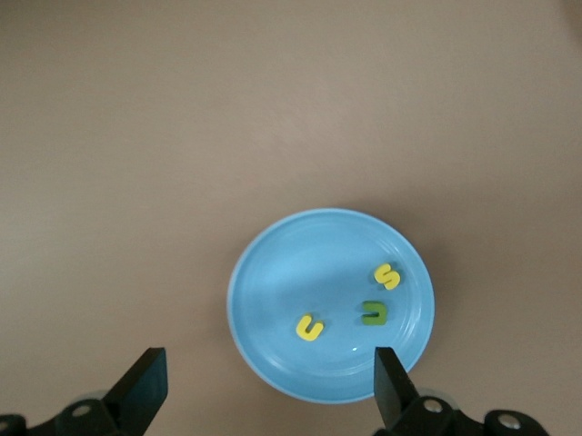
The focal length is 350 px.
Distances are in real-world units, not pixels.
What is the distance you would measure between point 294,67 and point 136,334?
32.3cm

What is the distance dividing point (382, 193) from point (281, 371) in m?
0.21

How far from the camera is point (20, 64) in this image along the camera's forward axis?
34.9 cm

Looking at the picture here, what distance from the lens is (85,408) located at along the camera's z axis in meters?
0.10

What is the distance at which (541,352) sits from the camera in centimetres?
35.4

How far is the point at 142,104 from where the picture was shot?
34.6 centimetres

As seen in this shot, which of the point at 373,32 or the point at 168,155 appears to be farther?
the point at 168,155

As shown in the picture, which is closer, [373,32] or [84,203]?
[373,32]

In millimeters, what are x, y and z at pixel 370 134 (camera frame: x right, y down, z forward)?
(73, -83, 336)

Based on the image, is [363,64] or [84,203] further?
[84,203]

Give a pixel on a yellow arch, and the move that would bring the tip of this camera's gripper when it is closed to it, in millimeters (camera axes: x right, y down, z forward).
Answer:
[308,331], offset (26, 50, 194)

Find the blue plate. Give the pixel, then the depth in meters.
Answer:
(309, 263), 0.353 meters

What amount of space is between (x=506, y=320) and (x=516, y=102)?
8.34 inches

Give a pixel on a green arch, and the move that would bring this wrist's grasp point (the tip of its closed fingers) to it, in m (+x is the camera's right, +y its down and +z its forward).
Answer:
(373, 313), offset (0.091, 0.031, 0.192)

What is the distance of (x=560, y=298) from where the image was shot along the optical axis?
345mm

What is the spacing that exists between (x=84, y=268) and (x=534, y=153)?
0.47 meters

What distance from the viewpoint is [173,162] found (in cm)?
35.2

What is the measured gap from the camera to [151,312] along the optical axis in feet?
1.24

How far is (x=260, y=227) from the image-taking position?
356mm

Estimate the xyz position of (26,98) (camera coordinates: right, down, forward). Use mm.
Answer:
(-270, -125, 353)
